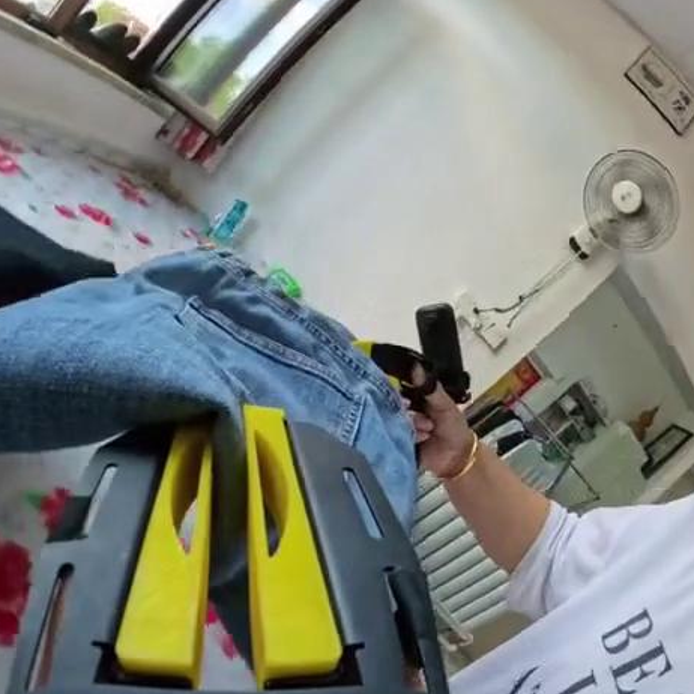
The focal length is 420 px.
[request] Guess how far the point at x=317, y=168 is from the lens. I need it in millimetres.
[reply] Somewhere near 2080 millimetres.
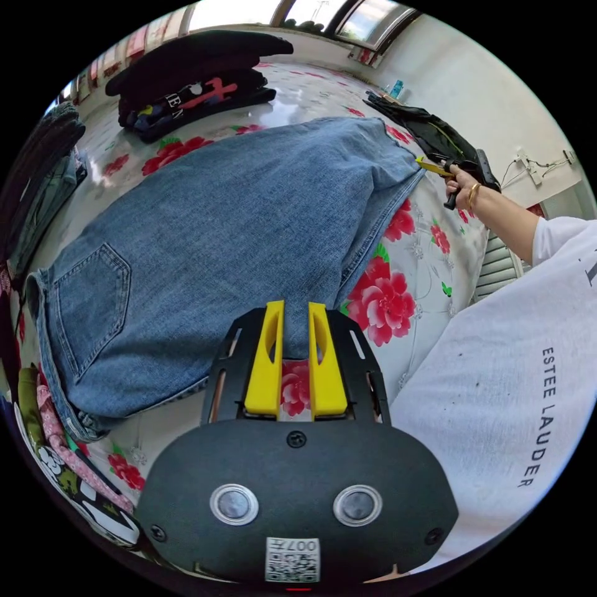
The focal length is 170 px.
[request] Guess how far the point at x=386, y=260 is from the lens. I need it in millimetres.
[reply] Somewhere near 206 millimetres.
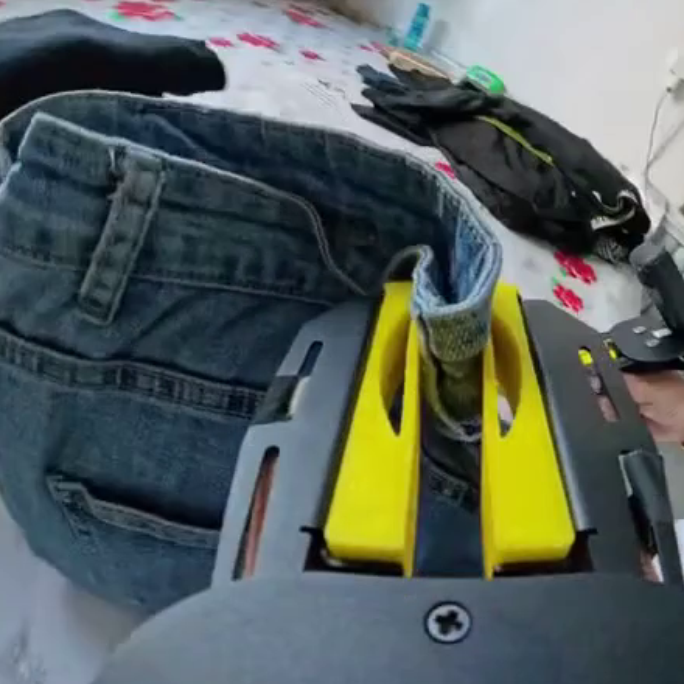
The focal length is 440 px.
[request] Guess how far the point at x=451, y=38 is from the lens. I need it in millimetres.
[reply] Somewhere near 1689 millimetres.
